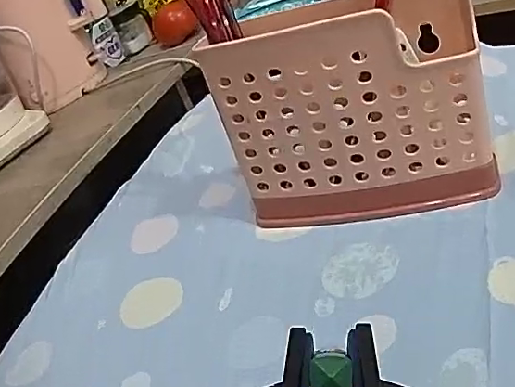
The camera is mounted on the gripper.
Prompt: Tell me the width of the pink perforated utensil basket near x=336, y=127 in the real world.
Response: 17.7 cm

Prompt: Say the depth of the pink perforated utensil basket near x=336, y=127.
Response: 37.7 cm

